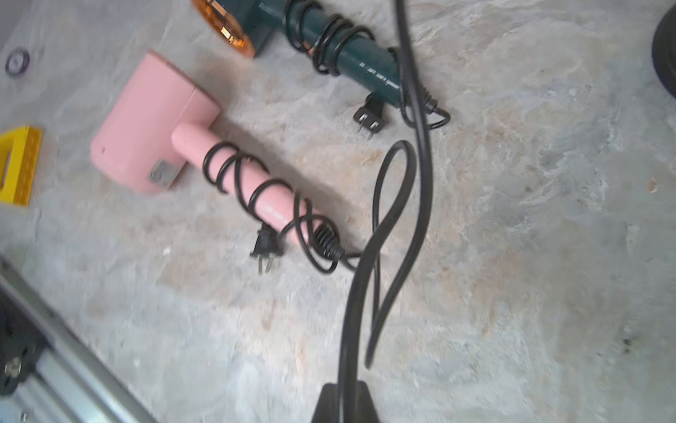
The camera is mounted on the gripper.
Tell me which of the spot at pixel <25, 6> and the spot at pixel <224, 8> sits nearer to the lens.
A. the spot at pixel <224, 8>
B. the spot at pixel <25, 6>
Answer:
A
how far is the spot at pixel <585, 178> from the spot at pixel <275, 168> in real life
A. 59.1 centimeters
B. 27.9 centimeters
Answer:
B
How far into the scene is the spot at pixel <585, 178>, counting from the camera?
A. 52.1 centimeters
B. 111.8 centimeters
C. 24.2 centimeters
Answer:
C
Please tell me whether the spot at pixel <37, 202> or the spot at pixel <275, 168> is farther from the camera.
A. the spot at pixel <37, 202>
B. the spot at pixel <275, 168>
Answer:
A
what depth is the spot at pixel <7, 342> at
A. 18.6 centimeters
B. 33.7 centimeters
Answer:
B
